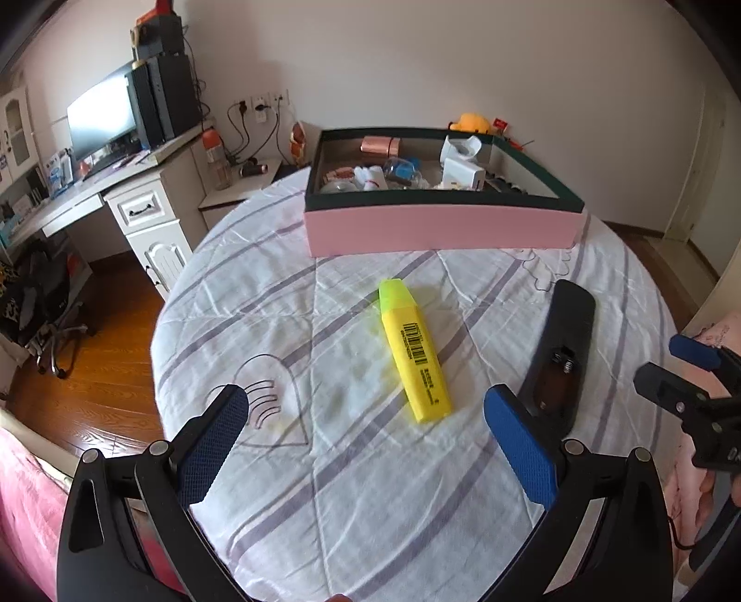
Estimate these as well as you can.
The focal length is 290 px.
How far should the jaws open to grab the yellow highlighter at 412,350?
Just about 1.0 in.

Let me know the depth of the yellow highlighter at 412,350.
It's roughly 6.5 in from the lens.

